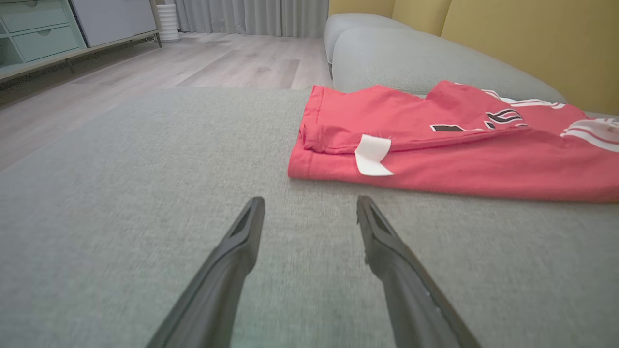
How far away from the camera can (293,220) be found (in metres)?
0.164

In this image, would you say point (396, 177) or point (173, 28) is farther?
point (173, 28)

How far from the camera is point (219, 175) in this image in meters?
0.197

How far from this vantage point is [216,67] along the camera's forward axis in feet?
6.014

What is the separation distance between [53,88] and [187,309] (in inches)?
84.80

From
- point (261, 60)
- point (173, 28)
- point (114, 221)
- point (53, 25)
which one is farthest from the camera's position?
point (173, 28)

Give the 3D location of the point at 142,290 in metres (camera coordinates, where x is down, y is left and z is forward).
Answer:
(0.059, 0.093, 0.130)

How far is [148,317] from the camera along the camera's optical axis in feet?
0.394

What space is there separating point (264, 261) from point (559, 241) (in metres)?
0.199

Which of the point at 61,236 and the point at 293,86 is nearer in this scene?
the point at 61,236

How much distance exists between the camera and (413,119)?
0.888 ft

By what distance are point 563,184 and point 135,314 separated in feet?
0.997

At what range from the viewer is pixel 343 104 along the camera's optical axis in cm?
30.9

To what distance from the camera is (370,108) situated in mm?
295

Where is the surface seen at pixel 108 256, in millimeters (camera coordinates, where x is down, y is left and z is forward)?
(45, 125, 142)

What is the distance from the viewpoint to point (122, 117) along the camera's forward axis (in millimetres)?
296

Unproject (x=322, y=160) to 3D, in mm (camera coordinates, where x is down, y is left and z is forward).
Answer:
(-19, -10, 188)

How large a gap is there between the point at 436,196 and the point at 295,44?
3.031 m

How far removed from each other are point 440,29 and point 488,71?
1.044 meters

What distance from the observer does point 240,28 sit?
3149 mm

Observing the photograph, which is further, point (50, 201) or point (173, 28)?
point (173, 28)

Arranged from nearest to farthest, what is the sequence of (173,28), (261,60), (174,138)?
(174,138) < (261,60) < (173,28)

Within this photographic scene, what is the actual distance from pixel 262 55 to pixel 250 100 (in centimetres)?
221.9
